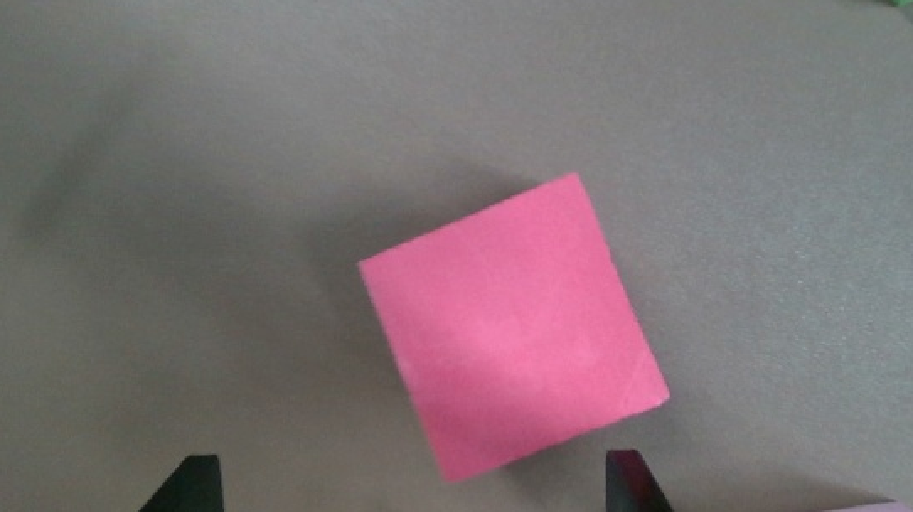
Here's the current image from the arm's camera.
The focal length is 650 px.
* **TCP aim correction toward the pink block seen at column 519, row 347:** 1.0 in to the right / 1.3 in up
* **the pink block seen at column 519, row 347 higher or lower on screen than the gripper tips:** higher
